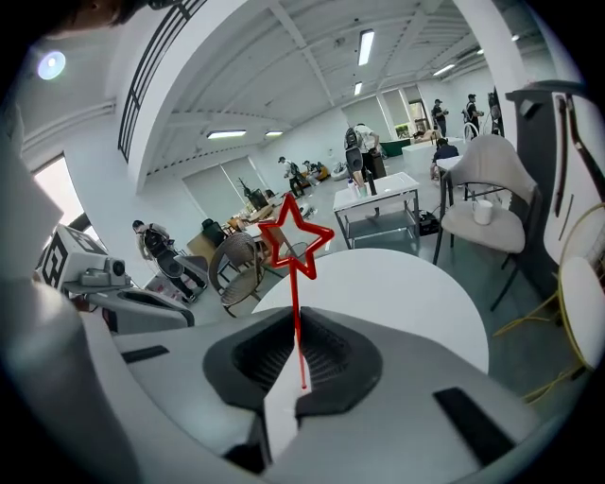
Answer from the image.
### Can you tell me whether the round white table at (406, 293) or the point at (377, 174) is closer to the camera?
The round white table at (406, 293)

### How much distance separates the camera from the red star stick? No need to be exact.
About 145 centimetres

